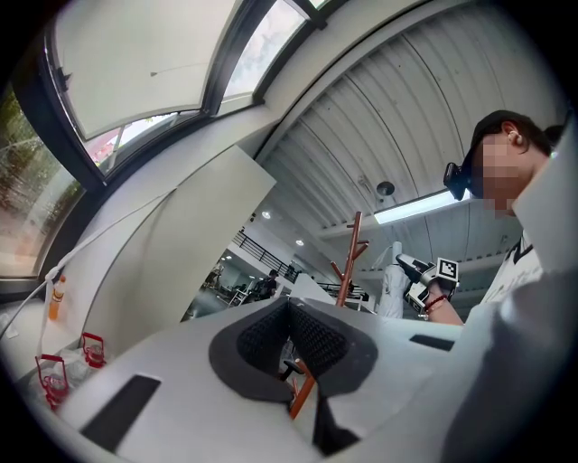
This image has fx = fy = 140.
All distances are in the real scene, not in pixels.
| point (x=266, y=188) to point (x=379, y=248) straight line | 276.0 cm |
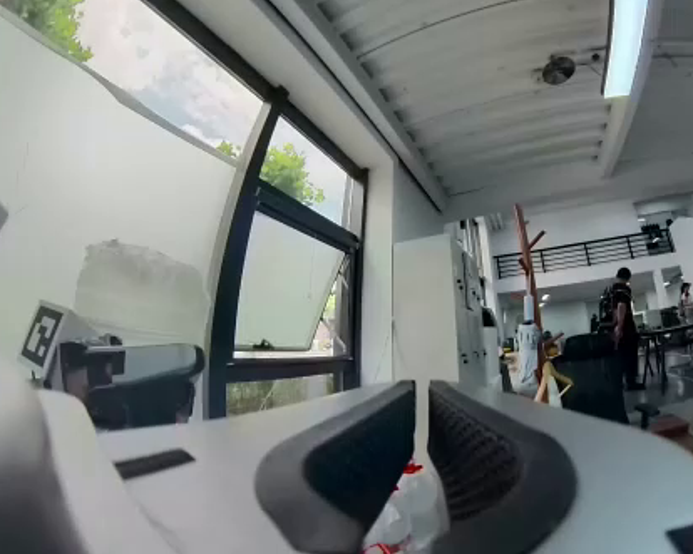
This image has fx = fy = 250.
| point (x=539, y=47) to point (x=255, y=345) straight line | 260.3 cm |
